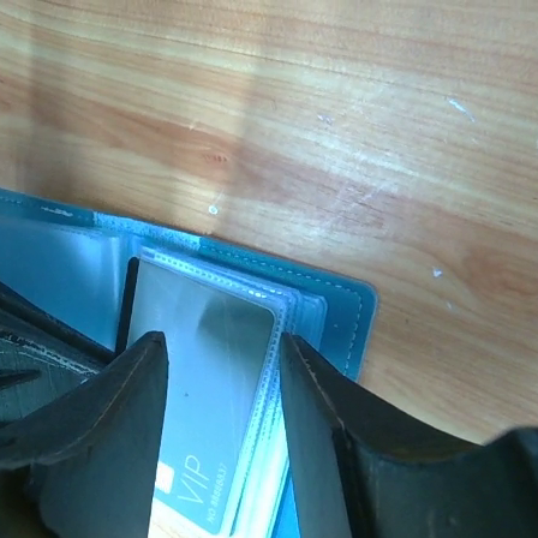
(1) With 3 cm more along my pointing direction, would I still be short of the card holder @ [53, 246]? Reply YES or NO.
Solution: YES.
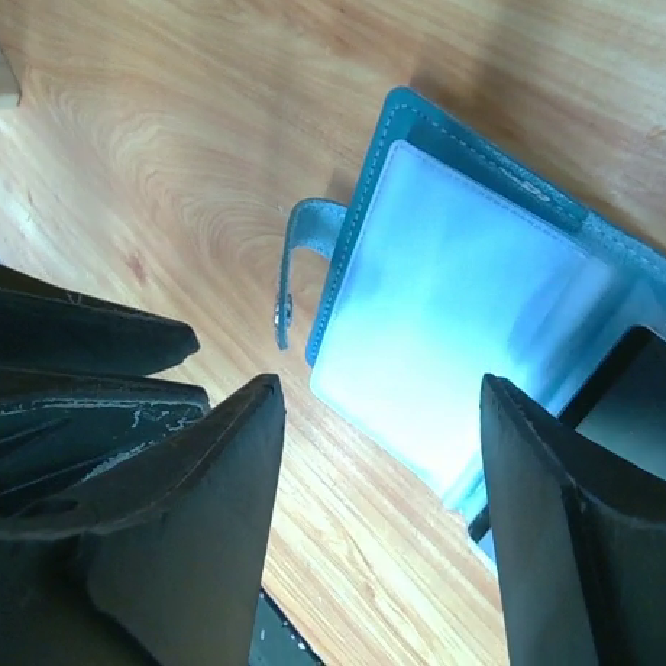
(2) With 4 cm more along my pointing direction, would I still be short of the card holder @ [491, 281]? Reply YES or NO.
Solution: NO.
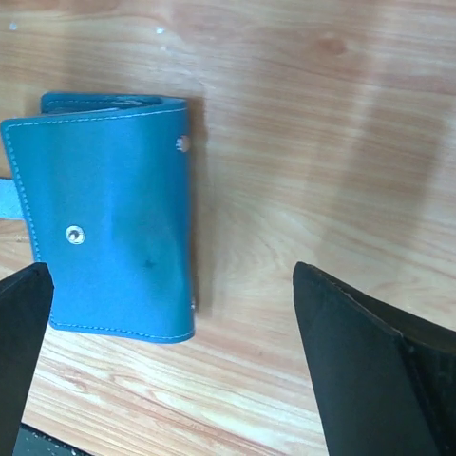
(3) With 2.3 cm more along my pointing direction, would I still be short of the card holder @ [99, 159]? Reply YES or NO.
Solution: YES.
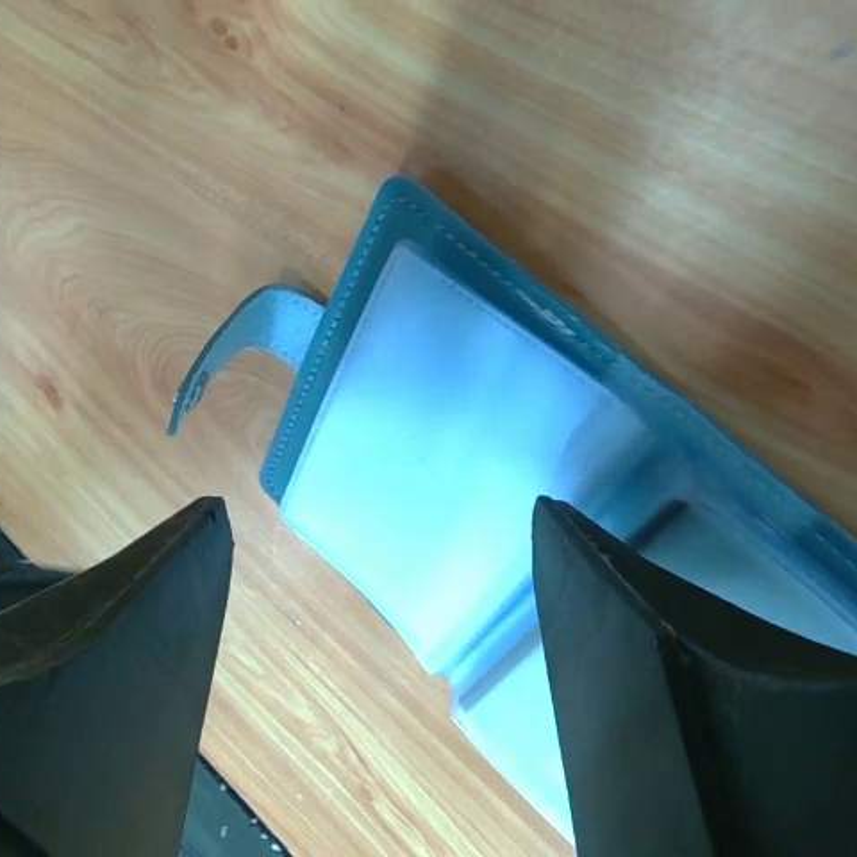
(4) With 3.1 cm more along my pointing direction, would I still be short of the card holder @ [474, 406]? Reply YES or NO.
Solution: NO.
